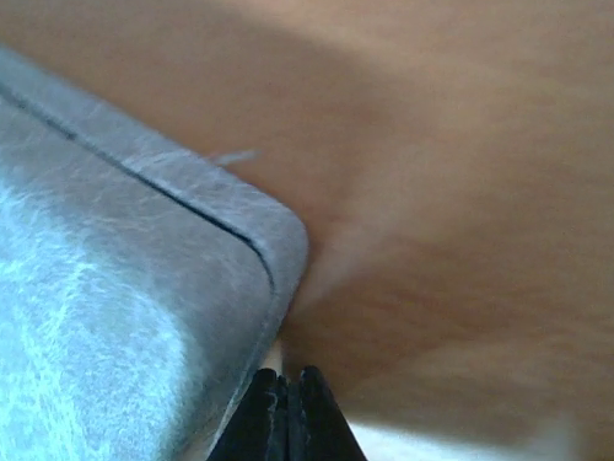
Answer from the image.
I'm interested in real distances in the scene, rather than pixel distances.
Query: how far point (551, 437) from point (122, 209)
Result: Around 8.1 cm
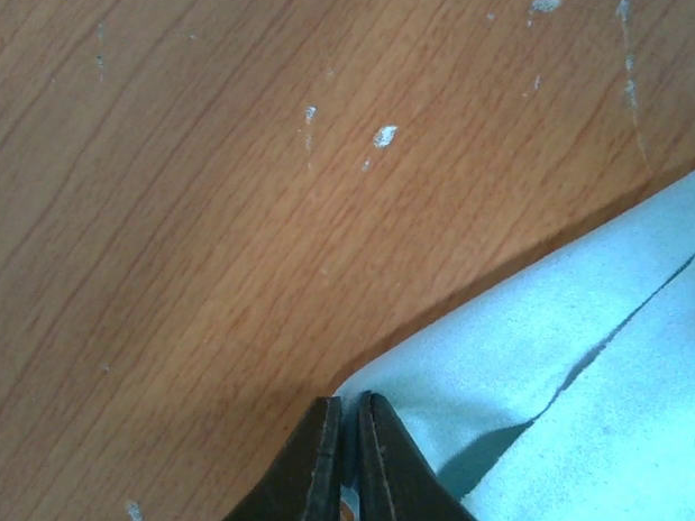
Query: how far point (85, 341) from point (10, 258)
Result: Around 2.8 cm
